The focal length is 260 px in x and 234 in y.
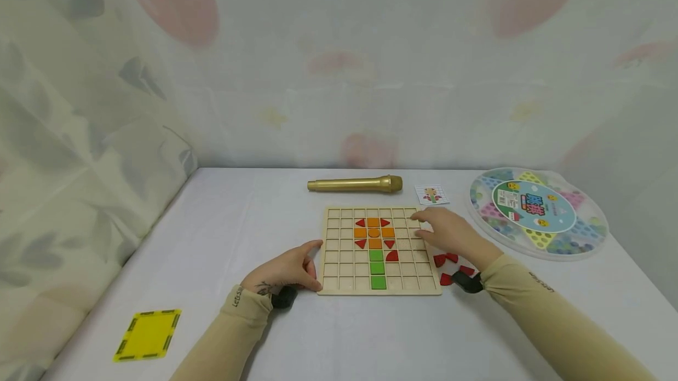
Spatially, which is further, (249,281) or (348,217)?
(348,217)

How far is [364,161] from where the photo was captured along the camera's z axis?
72.8cm

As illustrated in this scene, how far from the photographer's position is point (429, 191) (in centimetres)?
64.8

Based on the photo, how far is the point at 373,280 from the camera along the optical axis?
1.573 ft

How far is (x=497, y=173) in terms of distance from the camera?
26.30 inches

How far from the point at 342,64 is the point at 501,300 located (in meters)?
0.546

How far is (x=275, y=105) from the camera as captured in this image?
61.4 centimetres

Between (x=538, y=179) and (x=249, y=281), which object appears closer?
(x=249, y=281)

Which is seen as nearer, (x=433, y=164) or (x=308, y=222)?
(x=308, y=222)

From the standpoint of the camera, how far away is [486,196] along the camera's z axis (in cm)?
60.7

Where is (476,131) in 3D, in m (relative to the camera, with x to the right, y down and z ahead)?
(0.351, -0.166, 0.638)

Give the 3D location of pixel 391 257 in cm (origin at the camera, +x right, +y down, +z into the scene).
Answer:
(10.6, 14.8, 51.2)

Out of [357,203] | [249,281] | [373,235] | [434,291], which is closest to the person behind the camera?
[249,281]

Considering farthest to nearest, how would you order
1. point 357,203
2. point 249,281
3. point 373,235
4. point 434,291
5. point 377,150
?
point 377,150 → point 357,203 → point 373,235 → point 434,291 → point 249,281

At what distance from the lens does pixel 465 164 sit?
0.718 m

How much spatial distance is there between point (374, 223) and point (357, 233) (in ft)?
0.163

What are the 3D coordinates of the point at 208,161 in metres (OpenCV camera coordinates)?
(-0.378, -0.093, 0.764)

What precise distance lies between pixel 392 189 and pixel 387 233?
0.135 m

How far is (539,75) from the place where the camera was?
0.529m

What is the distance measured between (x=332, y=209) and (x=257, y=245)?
0.188m

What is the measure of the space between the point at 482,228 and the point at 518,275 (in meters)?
0.231

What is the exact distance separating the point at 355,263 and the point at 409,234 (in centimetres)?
13.9

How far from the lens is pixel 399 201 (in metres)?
0.627
